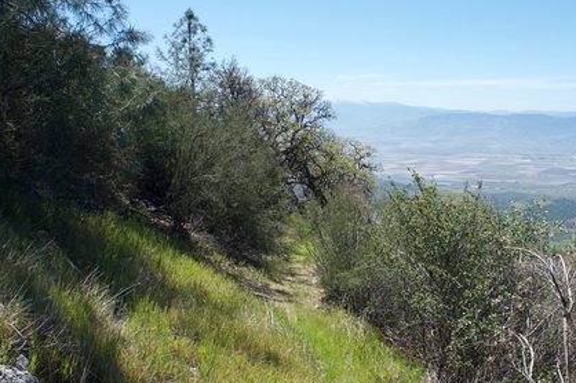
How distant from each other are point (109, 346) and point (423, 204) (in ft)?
11.9

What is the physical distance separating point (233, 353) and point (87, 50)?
13.6ft

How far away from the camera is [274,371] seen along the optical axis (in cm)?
437

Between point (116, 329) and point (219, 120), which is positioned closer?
point (116, 329)

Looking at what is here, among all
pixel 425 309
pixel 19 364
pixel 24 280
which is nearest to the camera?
pixel 19 364

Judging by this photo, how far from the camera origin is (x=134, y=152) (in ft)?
31.5

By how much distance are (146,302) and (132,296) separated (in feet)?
0.80

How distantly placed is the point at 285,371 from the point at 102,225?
3689 mm

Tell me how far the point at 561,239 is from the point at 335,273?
4248 mm

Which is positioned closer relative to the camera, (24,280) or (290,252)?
(24,280)

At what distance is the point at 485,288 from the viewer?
4882mm

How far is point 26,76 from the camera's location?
19.4 feet

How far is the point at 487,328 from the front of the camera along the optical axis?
4.21m

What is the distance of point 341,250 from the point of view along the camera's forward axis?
931 cm

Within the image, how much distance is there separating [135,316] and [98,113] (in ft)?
11.7

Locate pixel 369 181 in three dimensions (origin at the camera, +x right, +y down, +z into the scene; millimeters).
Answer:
(3180, -370, 19113)

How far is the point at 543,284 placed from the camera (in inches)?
176

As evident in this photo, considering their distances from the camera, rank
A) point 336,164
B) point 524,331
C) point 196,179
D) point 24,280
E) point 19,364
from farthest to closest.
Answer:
point 336,164 > point 196,179 > point 524,331 > point 24,280 > point 19,364

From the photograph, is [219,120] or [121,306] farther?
[219,120]

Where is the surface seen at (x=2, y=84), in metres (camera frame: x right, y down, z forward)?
(-3.09, -1.15, 5.71)

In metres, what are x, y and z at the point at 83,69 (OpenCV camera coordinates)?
(-2.46, -1.46, 6.31)

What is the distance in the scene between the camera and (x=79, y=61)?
6.25 meters

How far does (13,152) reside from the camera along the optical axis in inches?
244
